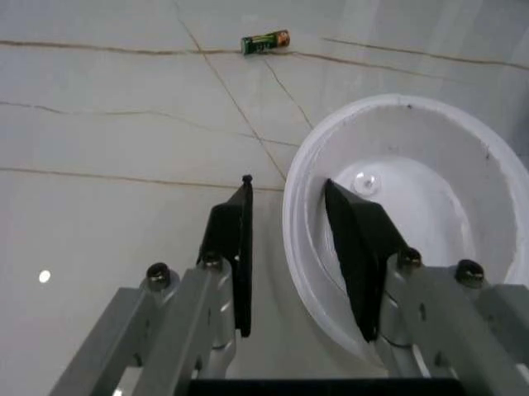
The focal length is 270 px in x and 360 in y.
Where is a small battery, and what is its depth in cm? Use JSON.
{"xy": [254, 44], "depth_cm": 21.1}
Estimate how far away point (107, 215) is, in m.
0.12
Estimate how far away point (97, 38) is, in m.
0.20
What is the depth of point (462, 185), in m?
0.15
